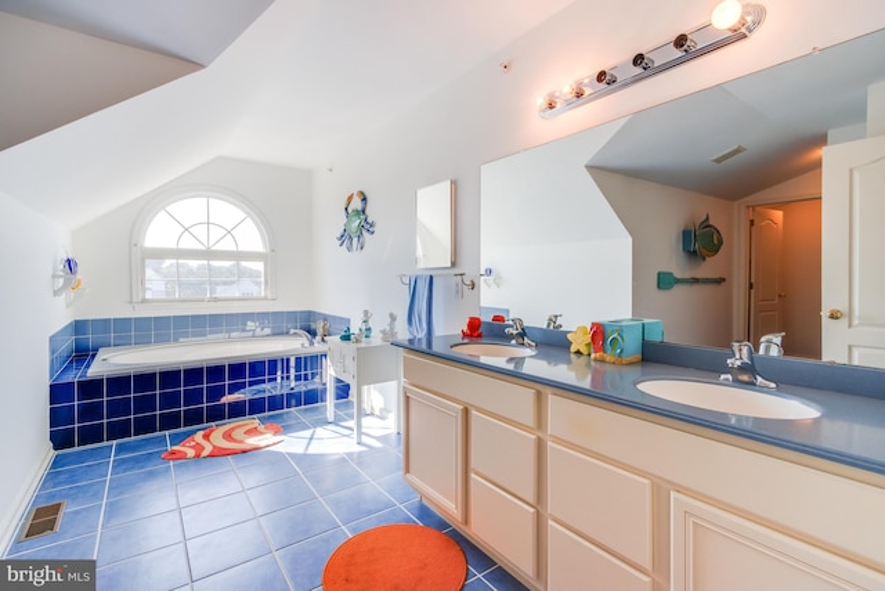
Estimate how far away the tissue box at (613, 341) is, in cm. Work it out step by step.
Opposite edges: (590, 341), (643, 341)
Physical size ≈ 20.6 cm
Apparent size = 643 - 590 = 53 px
Focal length ≈ 410 px
Depth = focal length · physical size / apparent size = 410 · 20.6 / 53 = 159.4 cm
